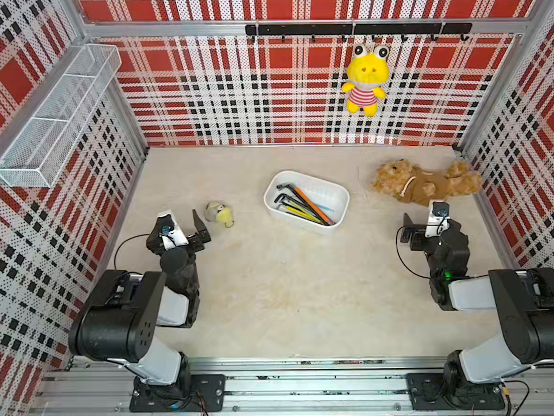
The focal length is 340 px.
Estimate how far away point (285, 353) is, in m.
0.810
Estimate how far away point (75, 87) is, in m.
0.859
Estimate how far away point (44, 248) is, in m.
0.786
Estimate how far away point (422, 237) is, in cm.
84.2
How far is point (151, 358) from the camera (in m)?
0.555
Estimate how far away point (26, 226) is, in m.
0.734
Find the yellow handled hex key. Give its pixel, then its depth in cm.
(291, 209), 106.0 cm
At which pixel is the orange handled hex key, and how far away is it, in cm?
(298, 191), 109.1 cm
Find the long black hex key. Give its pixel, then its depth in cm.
(304, 208), 105.7 cm
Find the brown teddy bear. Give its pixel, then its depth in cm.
(399, 179), 103.0 cm
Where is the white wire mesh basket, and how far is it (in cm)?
(36, 157), 69.9 cm
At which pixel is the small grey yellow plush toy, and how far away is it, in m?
(214, 211), 1.006 m
